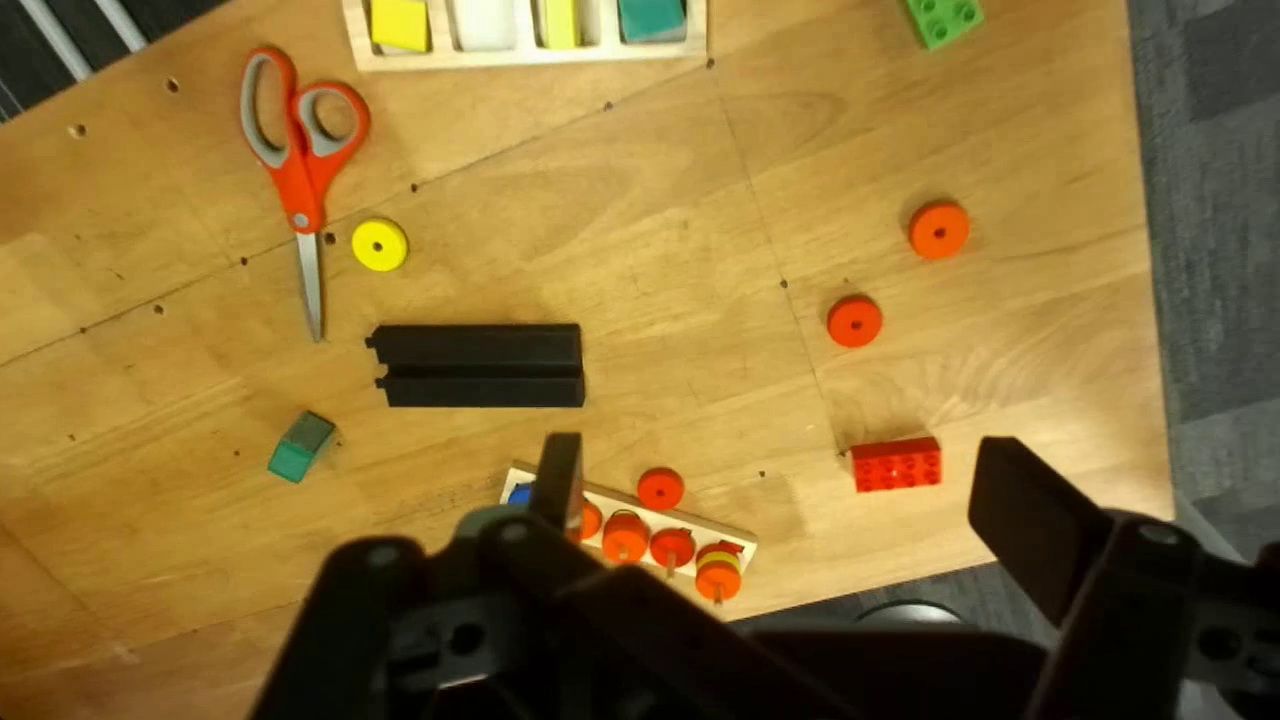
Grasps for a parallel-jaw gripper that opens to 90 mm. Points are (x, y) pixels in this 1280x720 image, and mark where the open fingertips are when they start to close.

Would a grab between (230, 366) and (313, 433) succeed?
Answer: No

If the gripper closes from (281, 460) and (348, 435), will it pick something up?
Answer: Yes

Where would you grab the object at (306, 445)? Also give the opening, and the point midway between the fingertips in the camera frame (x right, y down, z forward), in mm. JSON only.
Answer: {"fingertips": [[279, 424], [338, 455]], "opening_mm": 51, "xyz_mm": [-270, 62, 594]}

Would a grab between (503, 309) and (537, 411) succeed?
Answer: Yes

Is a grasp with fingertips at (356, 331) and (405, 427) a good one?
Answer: No

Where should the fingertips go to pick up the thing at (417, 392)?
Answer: [[468, 311], [489, 410]]

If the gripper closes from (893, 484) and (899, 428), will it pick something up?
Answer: Yes

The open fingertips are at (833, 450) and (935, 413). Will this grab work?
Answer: No

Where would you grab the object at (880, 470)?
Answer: [[843, 472], [944, 438]]

